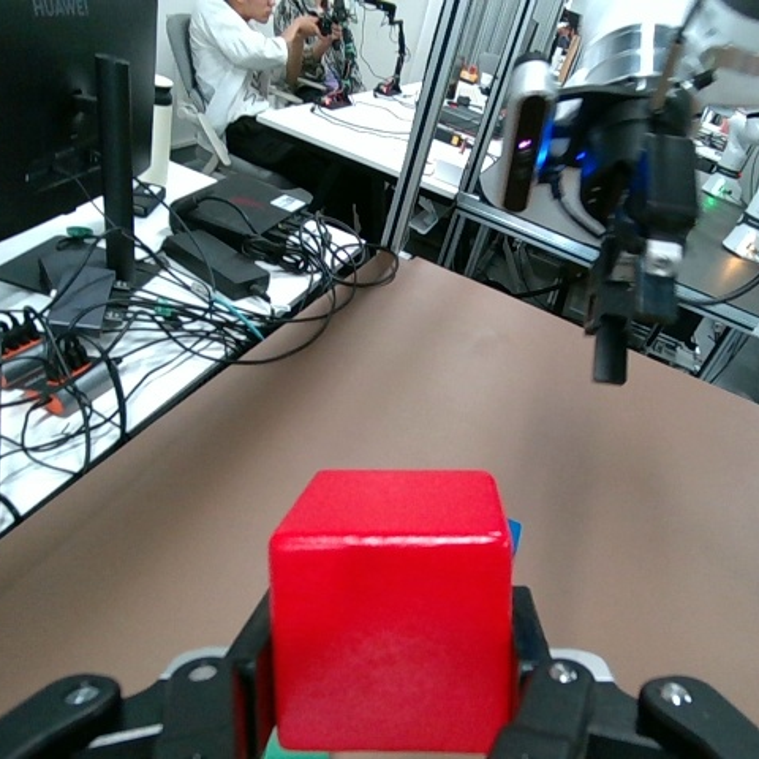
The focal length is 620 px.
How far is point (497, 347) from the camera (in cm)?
121.1
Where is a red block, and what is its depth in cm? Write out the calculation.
Location: (391, 562)
Endpoints: (272, 611), (511, 611)
Apparent size = 511 − 272 = 239 px
Physical size ≈ 4.8 cm
Distance = focal length × physical size ÷ apparent size = 620 × 4.8 ÷ 239 = 12.5 cm
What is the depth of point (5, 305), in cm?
87.4
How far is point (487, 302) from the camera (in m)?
1.369
